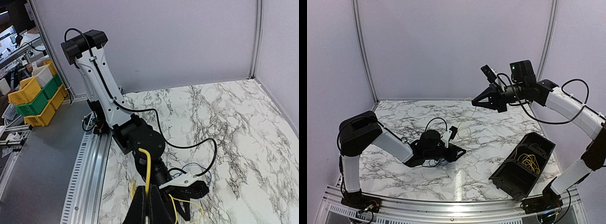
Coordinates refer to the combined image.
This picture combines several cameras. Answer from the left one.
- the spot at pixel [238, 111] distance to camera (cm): 56.7
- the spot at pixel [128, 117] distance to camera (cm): 35.4
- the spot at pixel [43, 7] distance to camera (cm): 55.4
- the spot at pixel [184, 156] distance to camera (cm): 47.8
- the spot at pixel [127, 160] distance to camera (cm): 50.5
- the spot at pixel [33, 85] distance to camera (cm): 63.0
